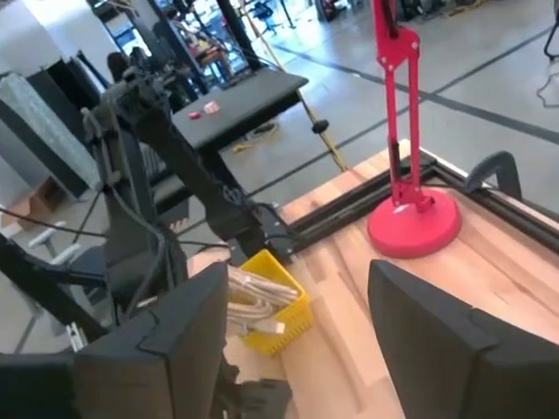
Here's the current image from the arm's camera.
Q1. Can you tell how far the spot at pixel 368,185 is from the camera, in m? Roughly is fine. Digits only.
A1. 0.76

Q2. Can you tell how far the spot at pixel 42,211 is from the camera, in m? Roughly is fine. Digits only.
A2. 4.98

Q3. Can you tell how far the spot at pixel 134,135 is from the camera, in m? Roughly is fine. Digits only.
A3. 0.43

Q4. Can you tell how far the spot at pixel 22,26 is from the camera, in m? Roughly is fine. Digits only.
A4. 4.94

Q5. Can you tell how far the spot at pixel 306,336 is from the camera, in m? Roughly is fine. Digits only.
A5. 0.56

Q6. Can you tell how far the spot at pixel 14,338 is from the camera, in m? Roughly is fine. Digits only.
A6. 2.79

